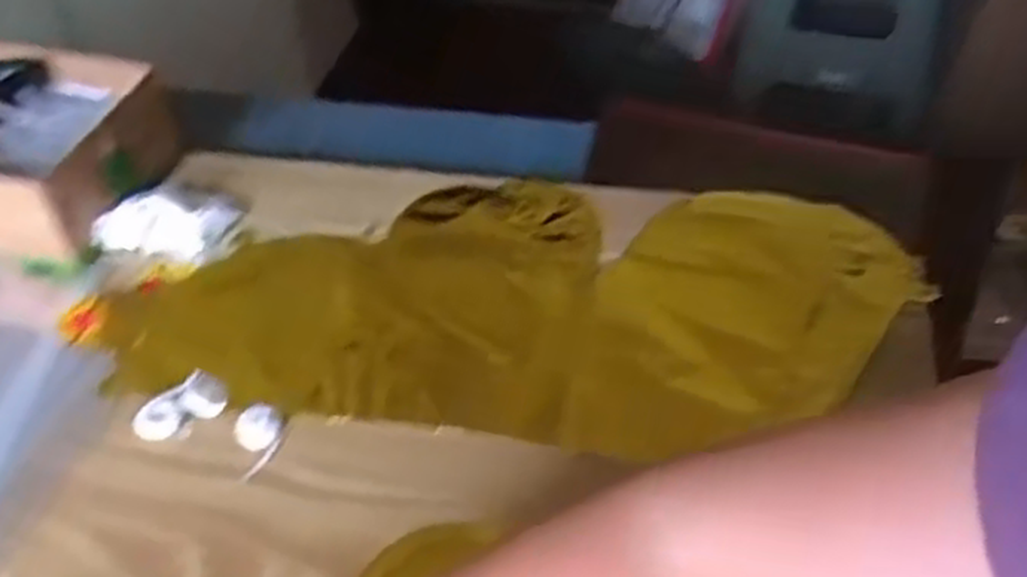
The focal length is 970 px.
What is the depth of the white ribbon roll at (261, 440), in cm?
48.8
